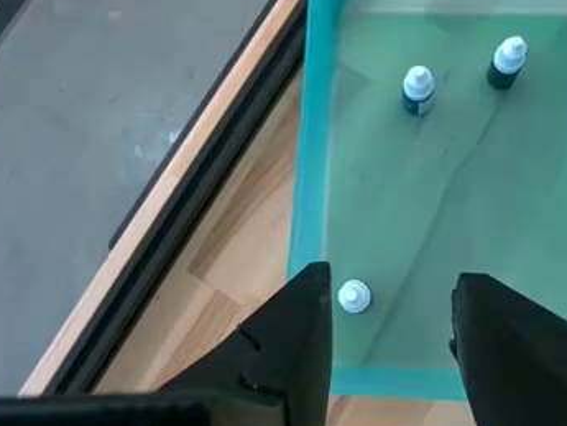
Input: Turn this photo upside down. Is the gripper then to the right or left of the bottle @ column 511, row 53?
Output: right
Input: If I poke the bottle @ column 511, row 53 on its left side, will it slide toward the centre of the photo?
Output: no
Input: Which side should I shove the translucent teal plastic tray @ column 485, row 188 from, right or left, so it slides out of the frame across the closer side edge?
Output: left
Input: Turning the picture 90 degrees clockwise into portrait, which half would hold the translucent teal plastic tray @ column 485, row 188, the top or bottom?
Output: bottom
